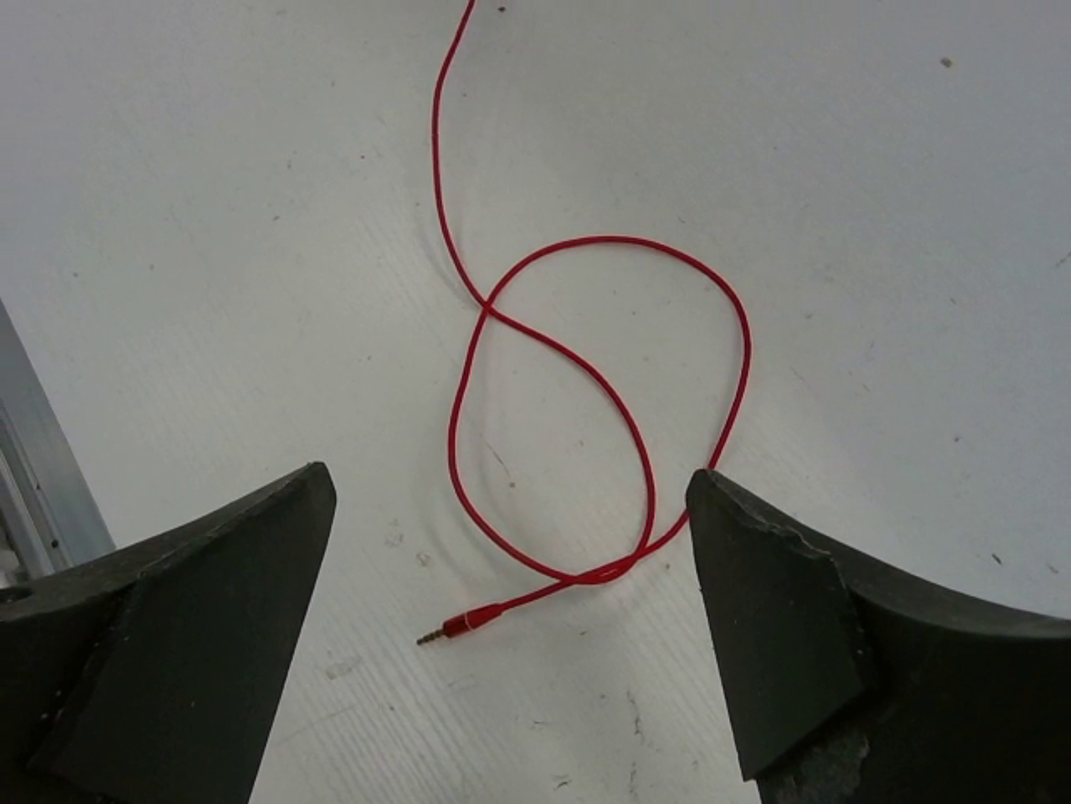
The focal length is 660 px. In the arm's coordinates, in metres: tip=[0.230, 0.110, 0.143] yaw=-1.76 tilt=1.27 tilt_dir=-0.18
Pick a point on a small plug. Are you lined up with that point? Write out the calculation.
Small plug: pixel (456, 628)
Spot straight below the gripper: (522, 564)
Error right in the image ≈ -0.026 m
Error up in the image ≈ -0.024 m
Image right, in the arm's axes = (cos(yaw), sin(yaw)) = (cos(-1.76), sin(-1.76)) = (-0.188, -0.982)
Image up, in the arm's axes = (-sin(yaw), cos(yaw)) = (0.982, -0.188)
Move = error right × image right + error up × image up = -0.026 × (-0.188, -0.982) + (-0.024) × (0.982, -0.188) = (-0.019, 0.030) m
Goal = tip + move = (0.230, 0.110) + (-0.019, 0.030) = (0.211, 0.140) m
Distance to move = √((-0.019)² + 0.030²) = 0.036 m
Lined up (within 0.02 m)? 0.036 ≥ 0.02, so no
